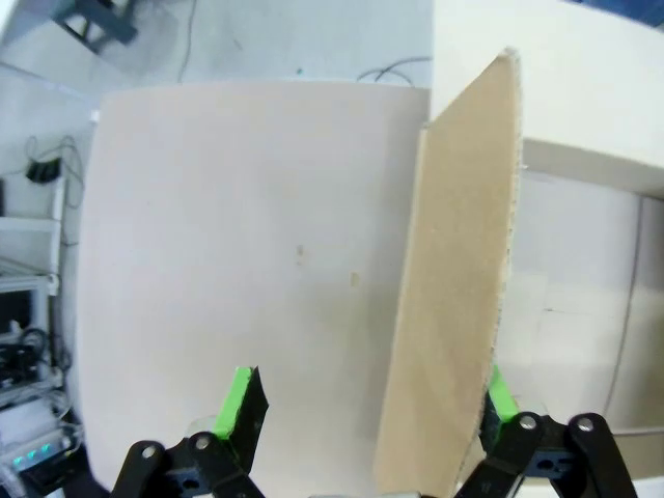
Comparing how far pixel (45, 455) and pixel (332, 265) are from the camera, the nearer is pixel (332, 265).
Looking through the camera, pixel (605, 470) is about 6.3 cm away.
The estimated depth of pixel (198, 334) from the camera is 38.3 cm.
